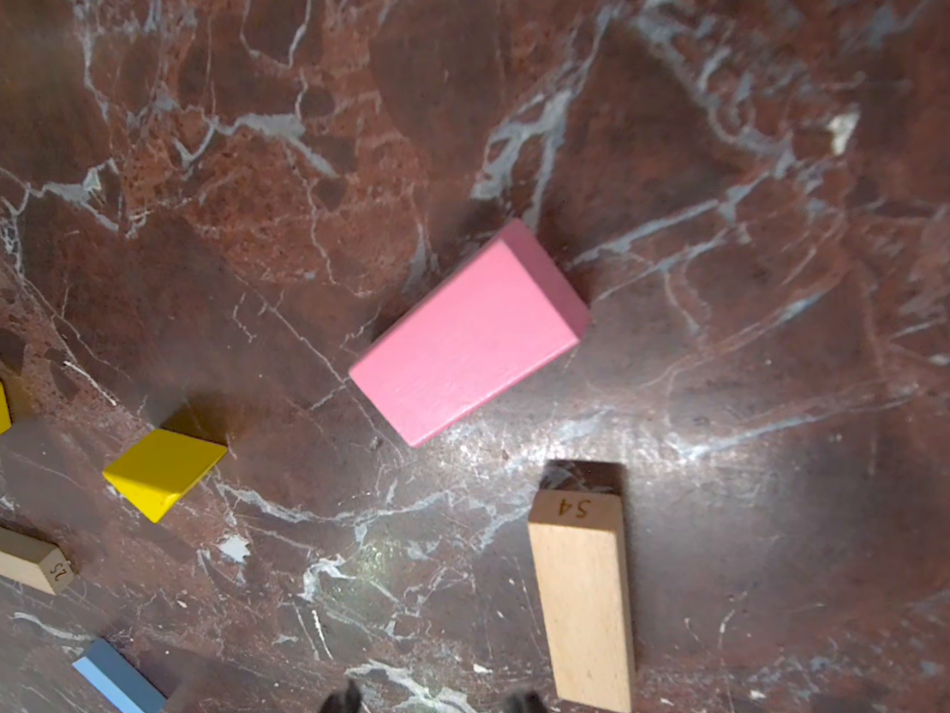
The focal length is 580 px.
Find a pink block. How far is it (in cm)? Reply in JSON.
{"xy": [507, 314], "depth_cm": 13.6}
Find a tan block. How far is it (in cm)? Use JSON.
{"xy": [21, 558], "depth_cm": 33.5}
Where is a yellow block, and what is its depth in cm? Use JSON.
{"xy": [170, 461], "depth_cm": 22.0}
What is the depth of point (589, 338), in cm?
14.8
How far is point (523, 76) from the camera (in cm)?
12.4
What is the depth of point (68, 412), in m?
0.261
